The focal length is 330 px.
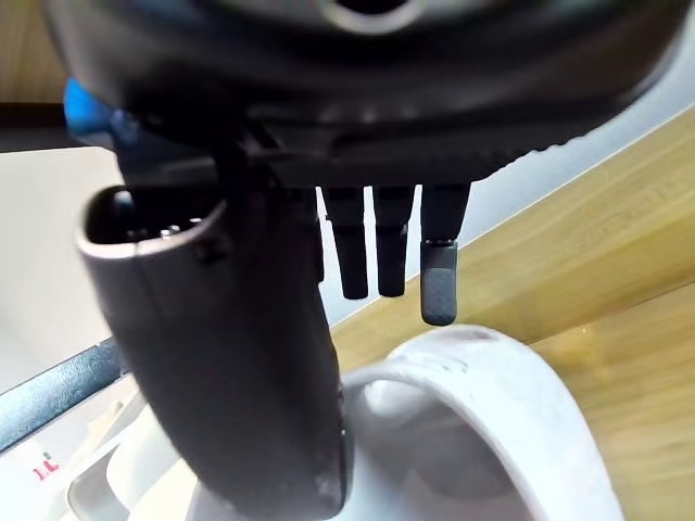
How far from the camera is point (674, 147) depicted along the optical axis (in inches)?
5.12

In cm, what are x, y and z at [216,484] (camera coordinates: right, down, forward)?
(-3.2, 5.0, 7.4)

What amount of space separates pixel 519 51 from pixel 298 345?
5.8 cm

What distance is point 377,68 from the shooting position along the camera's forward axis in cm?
4.4

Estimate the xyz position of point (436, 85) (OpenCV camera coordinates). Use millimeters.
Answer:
(11, -25, 45)

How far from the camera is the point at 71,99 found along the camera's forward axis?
1.95 inches

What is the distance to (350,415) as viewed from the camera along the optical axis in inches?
5.97

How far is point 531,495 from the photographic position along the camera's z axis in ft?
0.320

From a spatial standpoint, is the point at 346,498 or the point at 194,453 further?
the point at 346,498

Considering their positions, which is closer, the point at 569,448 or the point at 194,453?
the point at 194,453

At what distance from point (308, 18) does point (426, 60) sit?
1.6 cm

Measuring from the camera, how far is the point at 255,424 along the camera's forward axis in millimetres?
63

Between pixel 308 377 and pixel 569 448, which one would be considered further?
pixel 569 448

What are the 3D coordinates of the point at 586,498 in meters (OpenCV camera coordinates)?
(0.072, 0.073, 0.101)

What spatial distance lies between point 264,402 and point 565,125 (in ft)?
0.227

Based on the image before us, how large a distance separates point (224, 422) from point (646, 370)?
0.530ft

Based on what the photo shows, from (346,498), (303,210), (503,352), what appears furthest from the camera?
(503,352)

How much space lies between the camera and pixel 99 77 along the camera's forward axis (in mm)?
45

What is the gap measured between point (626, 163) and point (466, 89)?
13.9 centimetres

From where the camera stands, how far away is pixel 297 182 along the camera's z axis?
0.211 feet

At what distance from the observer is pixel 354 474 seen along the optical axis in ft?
0.472

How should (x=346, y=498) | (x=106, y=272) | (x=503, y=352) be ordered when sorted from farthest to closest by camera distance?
(x=503, y=352) → (x=346, y=498) → (x=106, y=272)

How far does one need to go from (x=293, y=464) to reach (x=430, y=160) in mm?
70
